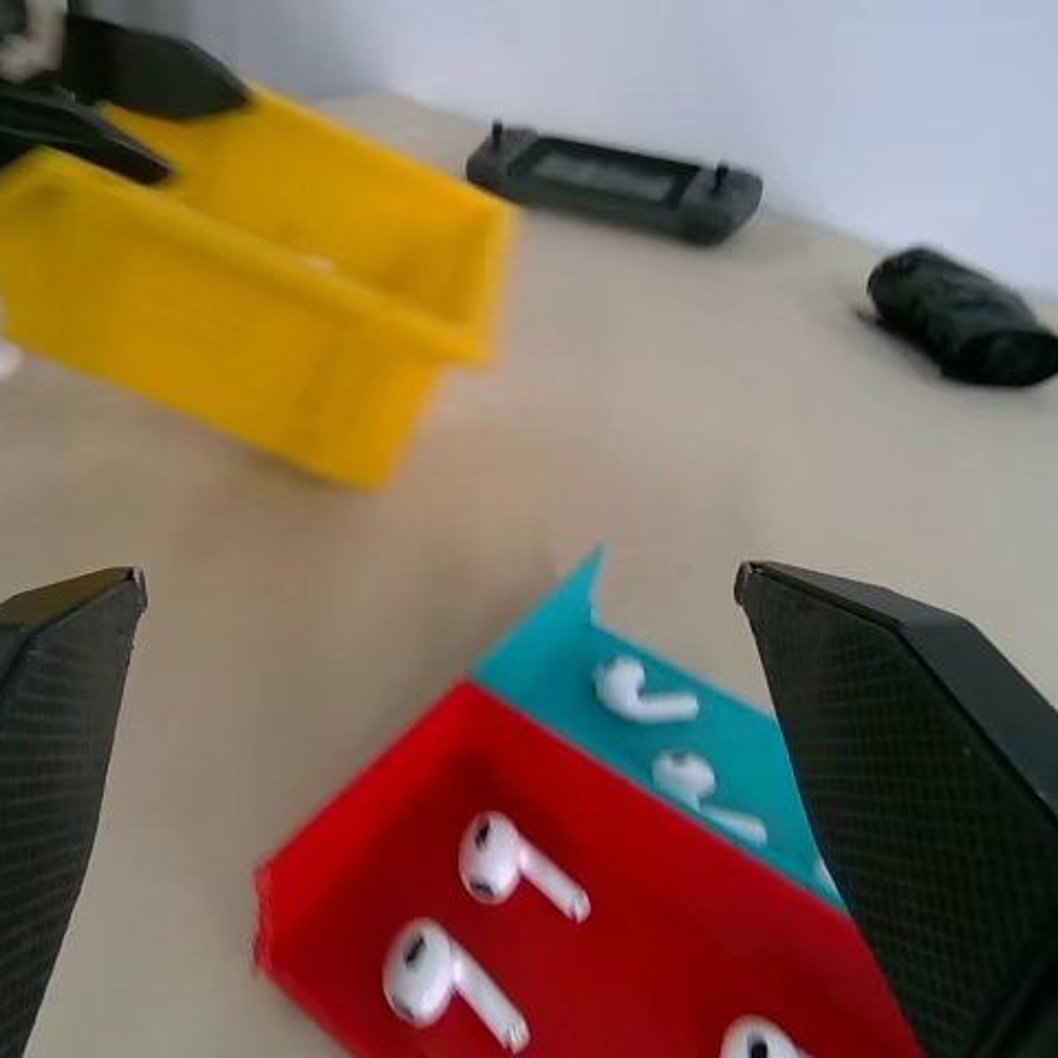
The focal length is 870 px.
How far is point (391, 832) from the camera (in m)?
0.229
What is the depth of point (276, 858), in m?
0.182
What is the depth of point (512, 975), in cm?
20.4
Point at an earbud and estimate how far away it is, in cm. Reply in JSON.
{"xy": [499, 858], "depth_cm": 21.6}
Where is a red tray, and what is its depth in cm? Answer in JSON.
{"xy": [642, 968], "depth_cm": 21.2}
